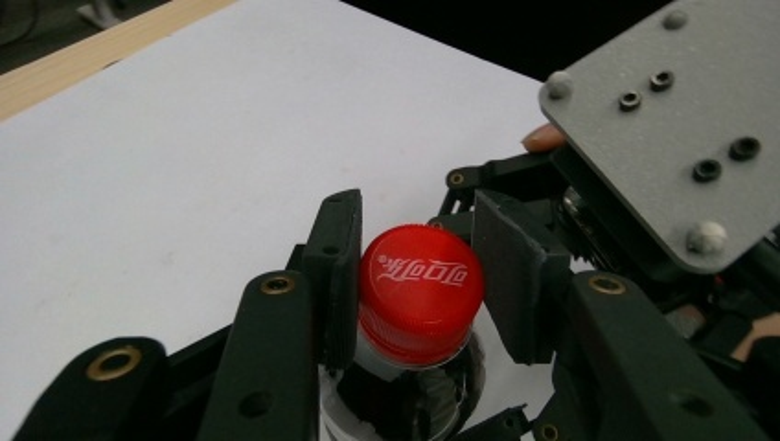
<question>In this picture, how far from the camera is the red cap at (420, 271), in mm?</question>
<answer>94</answer>
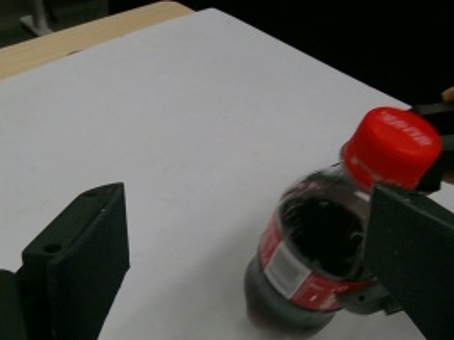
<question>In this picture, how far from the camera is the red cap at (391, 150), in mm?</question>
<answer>134</answer>
